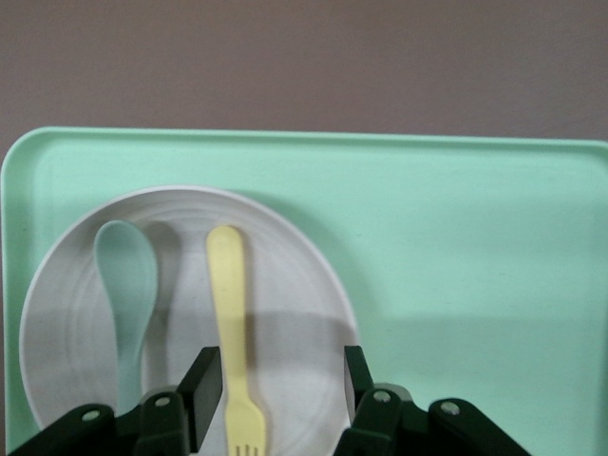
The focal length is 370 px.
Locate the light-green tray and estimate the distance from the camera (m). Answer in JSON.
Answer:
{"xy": [456, 247], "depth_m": 0.216}

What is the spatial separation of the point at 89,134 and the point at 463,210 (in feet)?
0.748

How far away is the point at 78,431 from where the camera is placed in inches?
3.89

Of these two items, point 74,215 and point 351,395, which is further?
point 74,215

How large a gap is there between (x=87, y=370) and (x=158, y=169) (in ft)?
0.432

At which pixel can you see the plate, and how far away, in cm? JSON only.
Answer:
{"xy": [294, 313], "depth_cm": 22.2}

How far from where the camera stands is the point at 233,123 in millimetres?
224

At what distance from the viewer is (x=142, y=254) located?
216 millimetres

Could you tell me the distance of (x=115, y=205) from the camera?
0.203 m

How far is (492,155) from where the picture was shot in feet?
0.695

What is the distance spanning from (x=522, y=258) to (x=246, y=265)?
16.2 cm

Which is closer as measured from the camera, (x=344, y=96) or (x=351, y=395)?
(x=351, y=395)

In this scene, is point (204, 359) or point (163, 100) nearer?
point (204, 359)

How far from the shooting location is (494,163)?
0.212m

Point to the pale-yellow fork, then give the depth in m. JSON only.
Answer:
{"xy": [233, 323], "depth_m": 0.216}

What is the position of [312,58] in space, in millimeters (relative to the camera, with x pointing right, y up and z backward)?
(3, 102, -218)

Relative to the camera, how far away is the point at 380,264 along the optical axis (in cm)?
21.9

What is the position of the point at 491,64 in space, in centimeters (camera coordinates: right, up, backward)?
(10.7, 9.6, -21.1)

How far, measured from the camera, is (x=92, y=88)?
228 millimetres

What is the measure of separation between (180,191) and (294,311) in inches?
3.80
